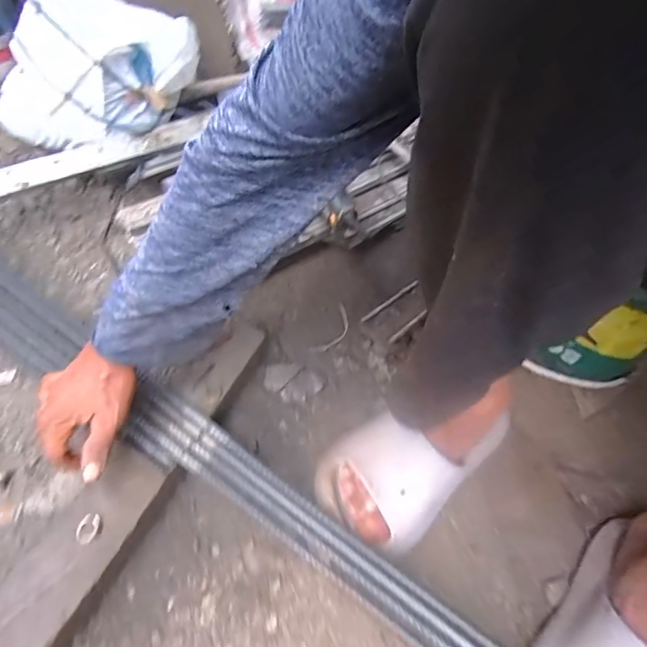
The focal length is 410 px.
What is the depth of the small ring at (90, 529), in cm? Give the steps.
Opposite edges: (89, 513), (89, 543)
Real size ≈ 2.9 cm
Size in pixels = 543 - 513 = 30 px
Distance from the camera = focal length · real size / size in pixels = 410 · 2.9 / 30 = 39.6 cm
